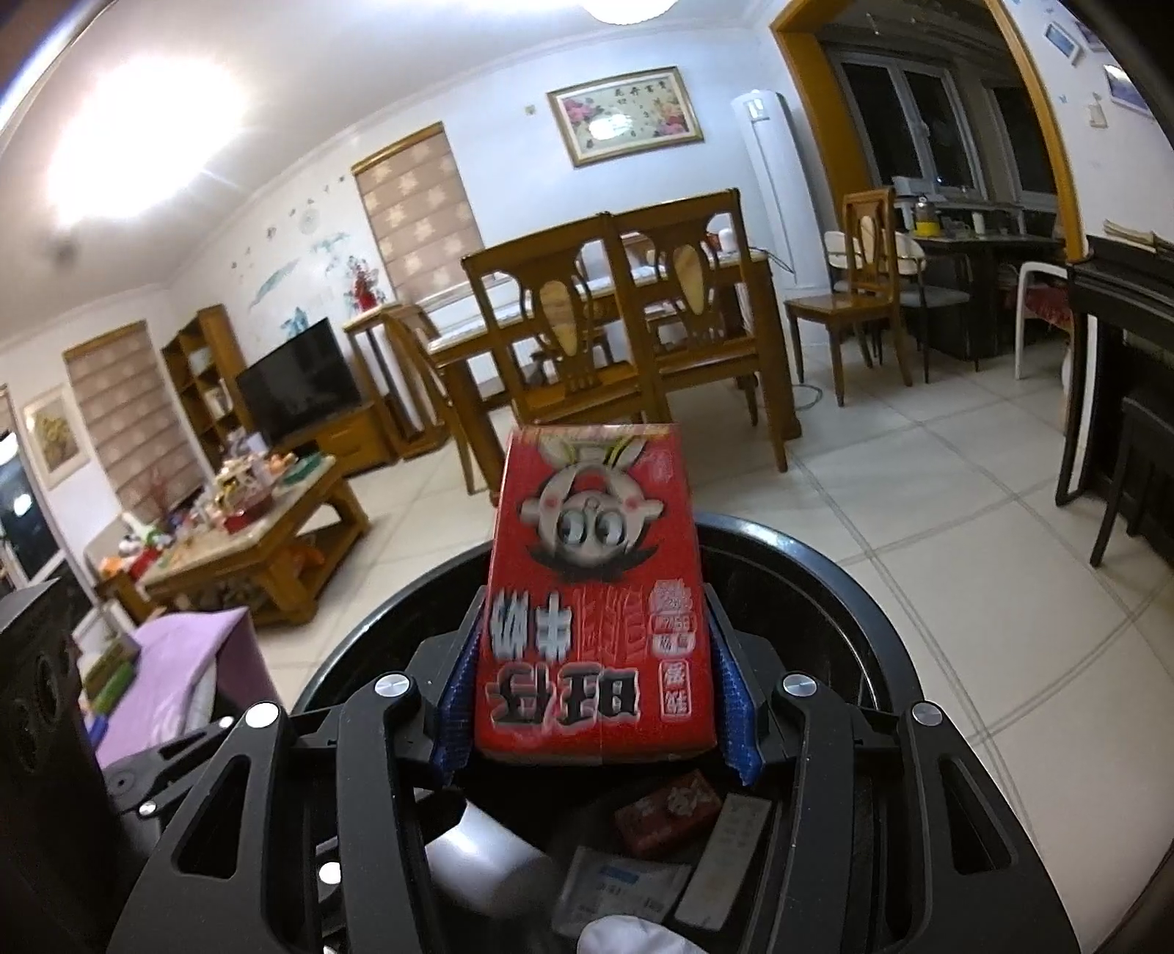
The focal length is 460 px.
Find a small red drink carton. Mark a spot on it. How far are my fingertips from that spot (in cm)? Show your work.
Where the fingertips would meet: pixel (593, 619), depth ≈ 12.9 cm
Small red drink carton: pixel (593, 660), depth ≈ 9.0 cm
Ahead = object depth - fingertip depth = 9.0 - 12.9 = -3.9 cm
Right of the fingertips ≈ 0.0 cm
Down from the fingertips ≈ -0.2 cm
Distance = √(ahead² + right² + down²) = √((-3.9)² + 0.0² + (-0.2)²) = 3.9 cm
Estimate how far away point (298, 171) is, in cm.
250.8
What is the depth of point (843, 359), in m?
2.401
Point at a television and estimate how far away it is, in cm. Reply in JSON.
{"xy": [299, 385], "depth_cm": 305.7}
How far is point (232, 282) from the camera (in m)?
2.919
